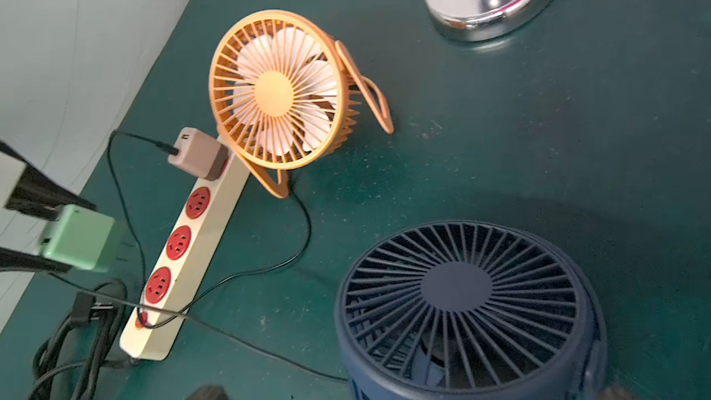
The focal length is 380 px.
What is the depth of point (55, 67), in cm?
60.3
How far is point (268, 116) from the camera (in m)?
0.35
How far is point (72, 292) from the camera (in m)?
0.53
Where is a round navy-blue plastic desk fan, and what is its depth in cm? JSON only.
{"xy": [472, 325], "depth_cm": 18.4}
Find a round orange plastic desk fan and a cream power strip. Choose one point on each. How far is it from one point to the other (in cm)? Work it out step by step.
Round orange plastic desk fan: pixel (284, 81), depth ≈ 34.4 cm
Cream power strip: pixel (187, 255), depth ≈ 40.9 cm
Gap in the image plane ≈ 20.1 cm
Depth gap = 40.9 − 34.4 = 6.5 cm
Total distance = √(gap in the image plane² + depth gap²) = √(20.1² + 6.5²) = 21.1 cm
